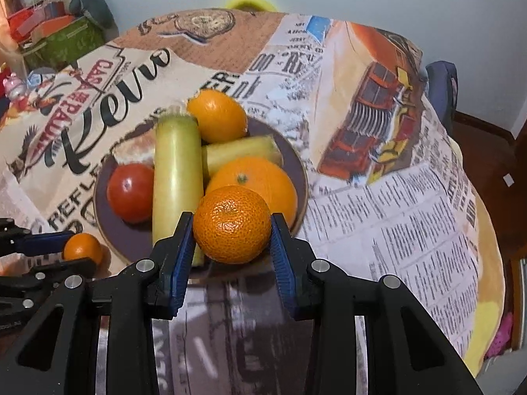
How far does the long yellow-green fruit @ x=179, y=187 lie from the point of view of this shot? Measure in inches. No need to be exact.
6 inches.

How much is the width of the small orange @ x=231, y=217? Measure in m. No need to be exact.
I'd put it at 0.04 meters.

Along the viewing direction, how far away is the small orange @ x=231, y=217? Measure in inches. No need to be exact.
4 inches, roughly.

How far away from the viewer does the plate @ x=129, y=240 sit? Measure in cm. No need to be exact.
18 centimeters from the camera.

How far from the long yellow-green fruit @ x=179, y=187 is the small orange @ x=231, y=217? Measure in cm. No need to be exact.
It comes to 7 centimeters.

